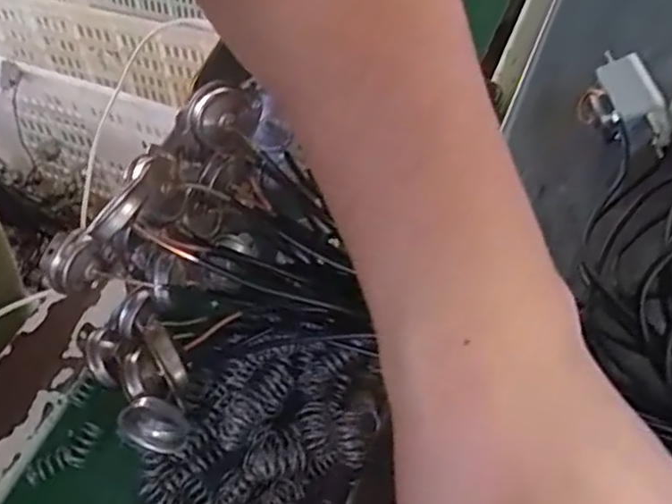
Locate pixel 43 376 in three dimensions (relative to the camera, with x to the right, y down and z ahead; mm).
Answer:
(-129, 55, 280)

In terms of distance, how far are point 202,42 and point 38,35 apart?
11.96 inches

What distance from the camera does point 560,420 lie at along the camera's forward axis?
0.483ft

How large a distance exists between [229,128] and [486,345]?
0.14m

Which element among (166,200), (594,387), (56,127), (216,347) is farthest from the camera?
(56,127)

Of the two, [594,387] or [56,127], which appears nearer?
[594,387]

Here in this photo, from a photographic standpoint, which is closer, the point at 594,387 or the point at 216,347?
the point at 594,387

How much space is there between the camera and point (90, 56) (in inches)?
40.08

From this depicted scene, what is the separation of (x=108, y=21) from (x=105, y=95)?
0.519 ft

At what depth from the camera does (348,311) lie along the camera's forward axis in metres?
0.24

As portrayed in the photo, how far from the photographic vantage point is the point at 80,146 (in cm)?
99.6

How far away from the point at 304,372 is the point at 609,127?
0.18 meters

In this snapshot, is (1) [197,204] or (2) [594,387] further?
(1) [197,204]

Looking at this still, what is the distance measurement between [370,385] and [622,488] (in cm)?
13.7

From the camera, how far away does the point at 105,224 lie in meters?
0.21

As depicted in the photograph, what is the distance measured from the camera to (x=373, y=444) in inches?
9.69

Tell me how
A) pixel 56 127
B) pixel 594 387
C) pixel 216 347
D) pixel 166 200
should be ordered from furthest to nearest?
1. pixel 56 127
2. pixel 216 347
3. pixel 166 200
4. pixel 594 387

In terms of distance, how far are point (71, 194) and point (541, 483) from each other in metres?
1.02

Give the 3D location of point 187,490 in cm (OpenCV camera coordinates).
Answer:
(-5.9, 9.4, 25.5)

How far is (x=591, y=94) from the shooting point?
0.32m

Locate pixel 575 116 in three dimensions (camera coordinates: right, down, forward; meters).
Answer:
(0.117, -0.066, 0.326)

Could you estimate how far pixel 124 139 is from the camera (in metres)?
0.92

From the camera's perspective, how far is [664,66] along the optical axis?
388 millimetres
